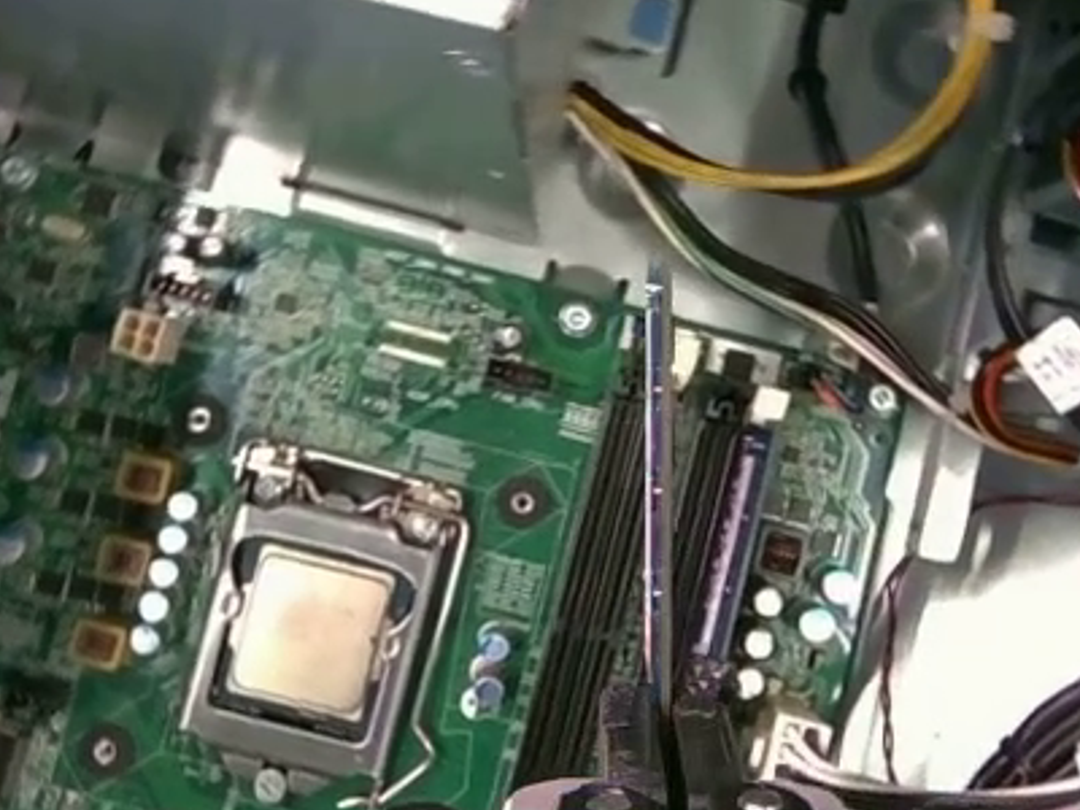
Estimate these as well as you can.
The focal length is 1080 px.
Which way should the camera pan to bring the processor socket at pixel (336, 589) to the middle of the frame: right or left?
left
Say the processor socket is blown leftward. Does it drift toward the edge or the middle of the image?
the edge
